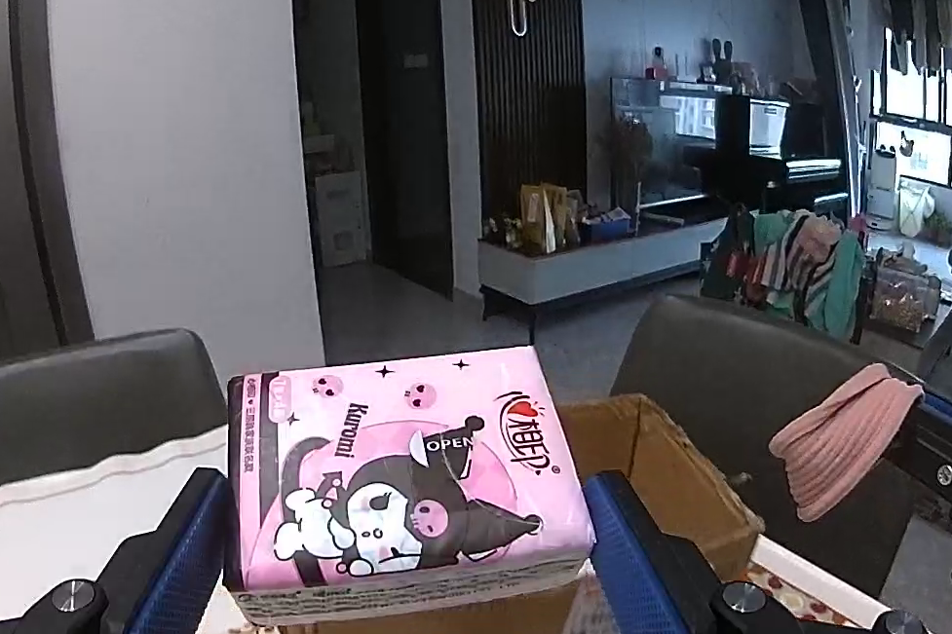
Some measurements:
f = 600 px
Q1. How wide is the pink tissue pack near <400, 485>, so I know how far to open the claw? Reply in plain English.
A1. The pink tissue pack near <400, 485> measures 2.6 in across.

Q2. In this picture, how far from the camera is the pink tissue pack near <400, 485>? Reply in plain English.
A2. The photo places the pink tissue pack near <400, 485> at a depth of 4.3 in.

